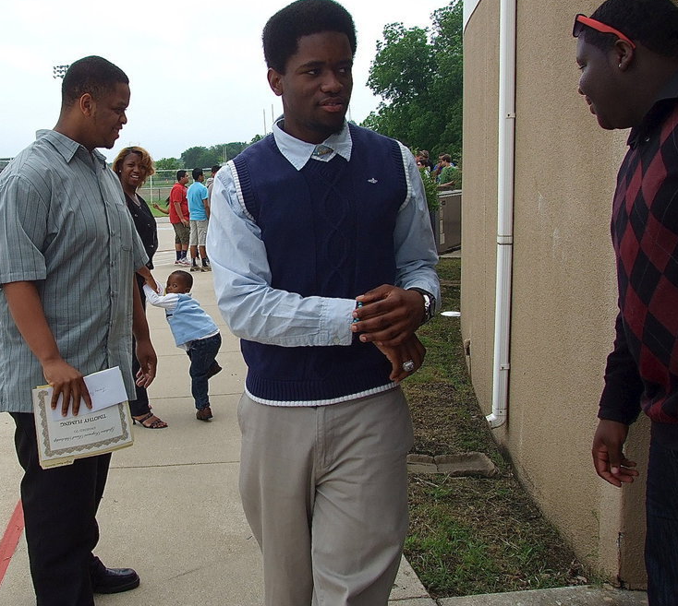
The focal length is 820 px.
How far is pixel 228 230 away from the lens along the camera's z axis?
2215 millimetres

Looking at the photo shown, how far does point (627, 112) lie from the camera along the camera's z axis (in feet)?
6.55

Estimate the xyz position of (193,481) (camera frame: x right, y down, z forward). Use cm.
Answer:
(-80, 99, 455)

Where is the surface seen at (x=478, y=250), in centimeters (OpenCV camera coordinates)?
(100, -38, 589)

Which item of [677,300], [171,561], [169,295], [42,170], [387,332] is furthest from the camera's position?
[169,295]

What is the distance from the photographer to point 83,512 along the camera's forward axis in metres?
2.89

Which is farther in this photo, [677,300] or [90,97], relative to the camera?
[90,97]

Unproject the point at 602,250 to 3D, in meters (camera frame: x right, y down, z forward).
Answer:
(0.97, -0.19, 3.01)

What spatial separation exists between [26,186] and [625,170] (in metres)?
1.84

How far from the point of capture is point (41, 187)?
2698 mm

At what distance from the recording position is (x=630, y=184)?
6.43 feet

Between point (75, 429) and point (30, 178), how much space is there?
0.84 m

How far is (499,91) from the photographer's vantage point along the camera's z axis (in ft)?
15.2

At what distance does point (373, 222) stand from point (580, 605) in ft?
5.77

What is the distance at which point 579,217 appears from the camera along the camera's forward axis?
128 inches

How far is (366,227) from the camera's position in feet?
7.43

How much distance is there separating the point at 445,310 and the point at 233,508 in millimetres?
5933

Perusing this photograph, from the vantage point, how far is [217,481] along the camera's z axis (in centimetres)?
454

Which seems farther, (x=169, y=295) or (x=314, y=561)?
(x=169, y=295)

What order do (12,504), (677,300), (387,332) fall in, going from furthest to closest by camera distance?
(12,504), (387,332), (677,300)

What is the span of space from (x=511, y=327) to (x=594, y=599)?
65.4 inches

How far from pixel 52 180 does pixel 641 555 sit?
2504mm

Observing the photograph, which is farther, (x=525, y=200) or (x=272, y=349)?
(x=525, y=200)
